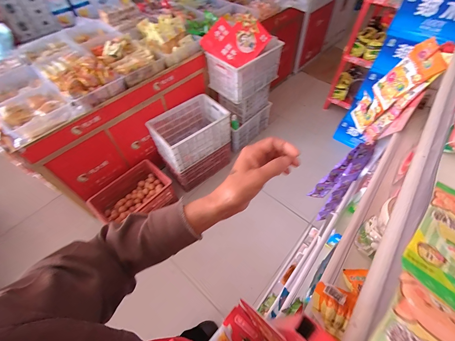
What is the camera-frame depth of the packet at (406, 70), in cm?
58.1
